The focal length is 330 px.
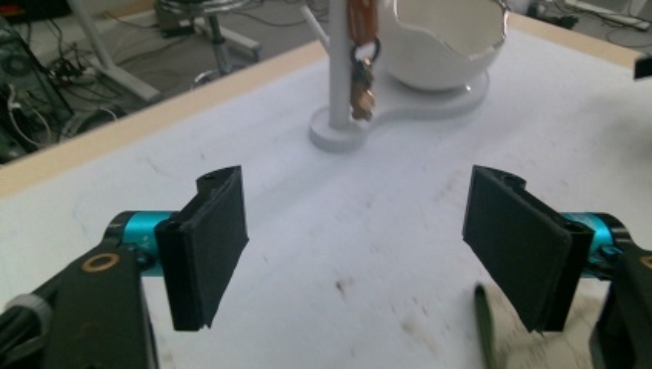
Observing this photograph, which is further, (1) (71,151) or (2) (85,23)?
(2) (85,23)

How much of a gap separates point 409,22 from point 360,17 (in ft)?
0.517

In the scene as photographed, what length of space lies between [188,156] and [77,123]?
1336mm

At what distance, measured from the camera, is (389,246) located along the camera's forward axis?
0.252m

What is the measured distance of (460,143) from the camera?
0.332 meters

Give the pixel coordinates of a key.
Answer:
(362,73)

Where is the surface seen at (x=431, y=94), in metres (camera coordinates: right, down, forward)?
(0.115, -0.099, 0.364)

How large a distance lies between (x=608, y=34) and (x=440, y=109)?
2293 mm

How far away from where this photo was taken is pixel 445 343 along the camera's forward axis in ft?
0.675

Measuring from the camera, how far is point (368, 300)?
0.733ft

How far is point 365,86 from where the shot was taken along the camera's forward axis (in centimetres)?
29.3

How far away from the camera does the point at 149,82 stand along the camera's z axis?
153.1 cm

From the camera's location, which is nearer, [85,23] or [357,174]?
[357,174]

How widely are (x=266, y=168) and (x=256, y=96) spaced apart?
0.393ft

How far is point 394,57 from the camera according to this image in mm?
330

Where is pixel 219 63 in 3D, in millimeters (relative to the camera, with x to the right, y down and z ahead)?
(-382, -431, 1185)

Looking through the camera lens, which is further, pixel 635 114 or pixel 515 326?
pixel 635 114

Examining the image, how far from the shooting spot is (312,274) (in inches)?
9.29
